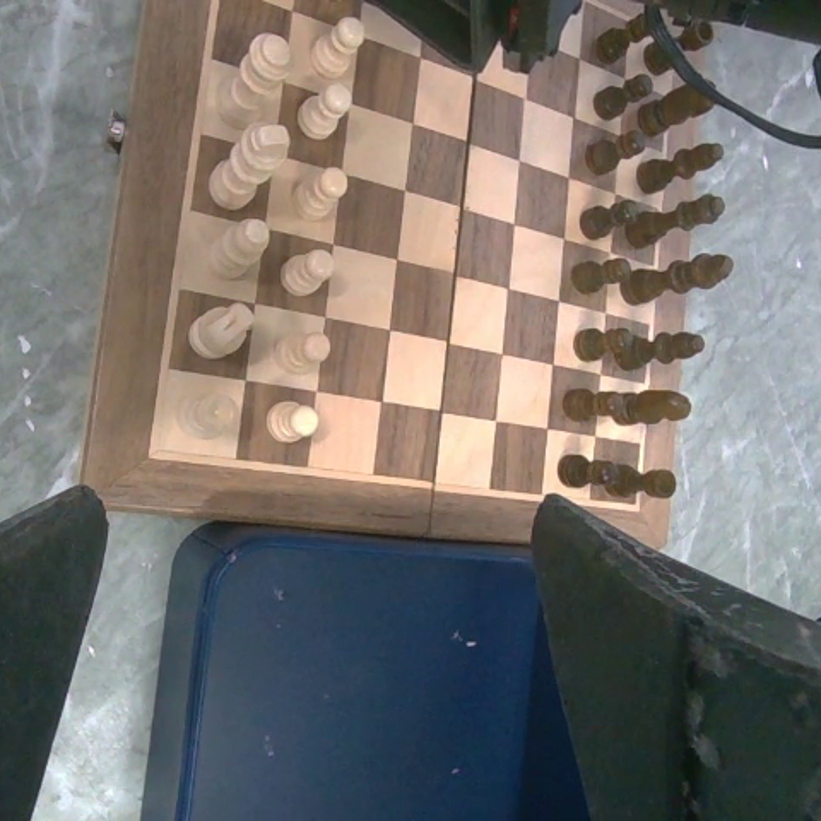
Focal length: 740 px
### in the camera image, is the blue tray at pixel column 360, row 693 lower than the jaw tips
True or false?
True

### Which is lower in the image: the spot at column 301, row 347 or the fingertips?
The fingertips

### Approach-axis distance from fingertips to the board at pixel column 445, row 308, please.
Around 6.4 in

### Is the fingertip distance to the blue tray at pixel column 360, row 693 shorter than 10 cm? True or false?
False

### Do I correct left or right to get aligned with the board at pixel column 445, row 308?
Right

